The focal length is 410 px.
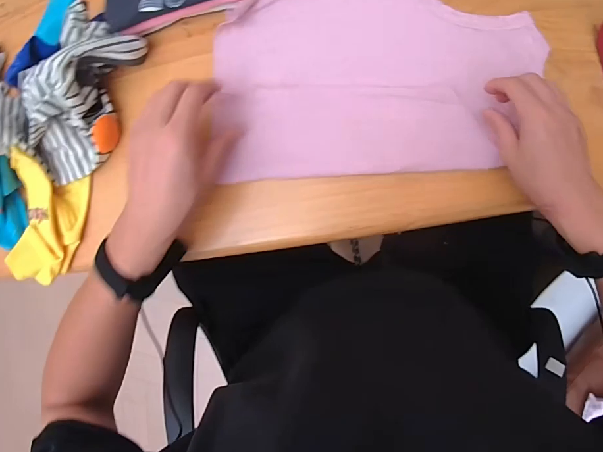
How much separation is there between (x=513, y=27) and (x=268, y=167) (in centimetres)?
32.6

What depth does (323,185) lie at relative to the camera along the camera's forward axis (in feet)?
1.387

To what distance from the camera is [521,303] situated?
0.515 m

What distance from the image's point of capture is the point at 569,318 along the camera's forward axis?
72.0cm

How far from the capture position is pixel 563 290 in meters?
0.758

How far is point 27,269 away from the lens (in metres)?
0.436

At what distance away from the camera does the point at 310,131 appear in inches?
16.26

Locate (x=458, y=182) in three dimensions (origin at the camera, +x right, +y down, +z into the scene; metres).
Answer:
(0.170, -0.047, 0.414)

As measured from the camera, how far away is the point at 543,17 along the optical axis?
0.393 m

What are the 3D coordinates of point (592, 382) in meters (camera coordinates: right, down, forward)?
(0.599, 0.348, 0.649)

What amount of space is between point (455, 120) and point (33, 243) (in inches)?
20.70

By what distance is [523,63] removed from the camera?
1.273 ft

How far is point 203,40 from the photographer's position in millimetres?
443

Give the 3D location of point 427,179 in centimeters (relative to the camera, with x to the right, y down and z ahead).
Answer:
(13.3, -4.9, 41.5)
